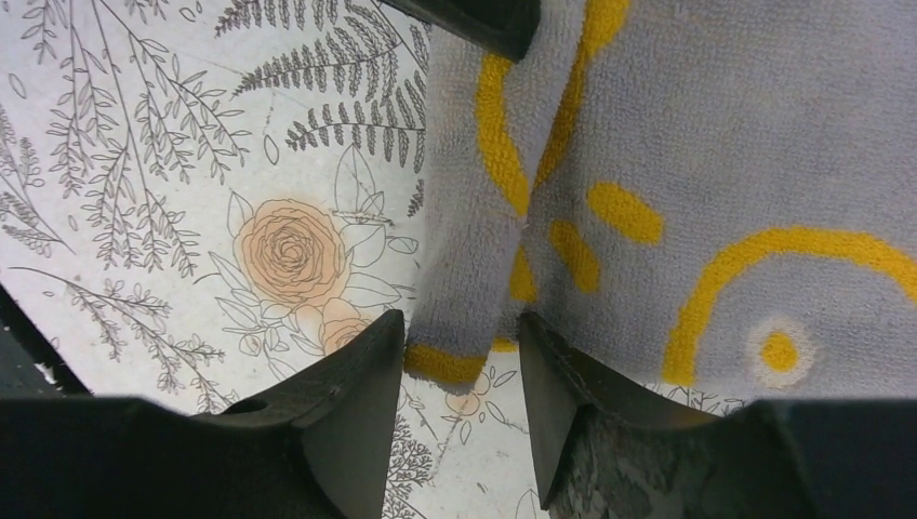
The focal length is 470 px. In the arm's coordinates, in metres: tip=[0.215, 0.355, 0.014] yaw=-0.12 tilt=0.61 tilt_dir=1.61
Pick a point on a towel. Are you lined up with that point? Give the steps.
Towel: pixel (673, 164)
Going straight down, the gripper lands at: (459, 319)
Error right in the picture ≈ 0.059 m
Error up in the picture ≈ 0.049 m
Picture right, in the arm's axes = (cos(yaw), sin(yaw)) = (cos(-0.12), sin(-0.12)) = (0.993, -0.120)
Picture up, in the arm's axes = (-sin(yaw), cos(yaw)) = (0.120, 0.993)
Move = error right × picture right + error up × picture up = 0.059 × (0.993, -0.120) + 0.049 × (0.120, 0.993) = (0.064, 0.042) m
Goal = tip + move = (0.215, 0.355) + (0.064, 0.042) = (0.279, 0.397) m
Distance to move = √(0.064² + 0.042²) = 0.077 m
Lined up (within 0.02 m)? 0.077 ≥ 0.02, so no
